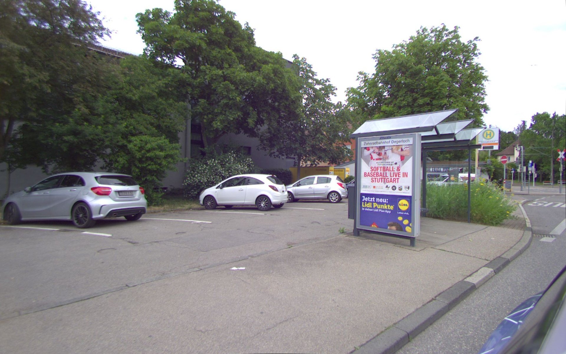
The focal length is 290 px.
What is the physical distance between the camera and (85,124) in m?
9.62

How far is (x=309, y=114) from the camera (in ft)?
60.3

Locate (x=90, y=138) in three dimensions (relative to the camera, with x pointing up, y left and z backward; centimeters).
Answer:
(119, 662, -1029)

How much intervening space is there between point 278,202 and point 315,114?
9.36 m

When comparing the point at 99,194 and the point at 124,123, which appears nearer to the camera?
the point at 99,194

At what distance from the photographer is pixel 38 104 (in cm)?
1032

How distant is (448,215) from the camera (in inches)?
387

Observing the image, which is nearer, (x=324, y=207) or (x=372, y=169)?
(x=372, y=169)

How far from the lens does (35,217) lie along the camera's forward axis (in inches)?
315

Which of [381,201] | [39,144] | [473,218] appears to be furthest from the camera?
[39,144]

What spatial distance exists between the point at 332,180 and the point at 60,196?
11.4m

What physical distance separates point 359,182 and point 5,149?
1378 cm

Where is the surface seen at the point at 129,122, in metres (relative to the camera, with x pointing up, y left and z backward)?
(1.96, 6.00, -11.73)

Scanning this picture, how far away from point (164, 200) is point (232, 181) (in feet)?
11.0

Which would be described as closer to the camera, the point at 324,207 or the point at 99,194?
the point at 99,194

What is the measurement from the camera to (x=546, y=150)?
62.0m

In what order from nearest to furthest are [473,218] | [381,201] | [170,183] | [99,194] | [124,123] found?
[381,201], [99,194], [473,218], [124,123], [170,183]

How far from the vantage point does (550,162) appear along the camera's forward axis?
6473 centimetres

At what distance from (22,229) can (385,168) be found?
29.1 feet

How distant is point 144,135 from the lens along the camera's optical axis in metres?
12.1

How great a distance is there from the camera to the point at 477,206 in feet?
30.9

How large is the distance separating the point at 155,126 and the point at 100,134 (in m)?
2.89

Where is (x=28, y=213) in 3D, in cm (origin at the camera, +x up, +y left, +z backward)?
(-105, 688, -802)
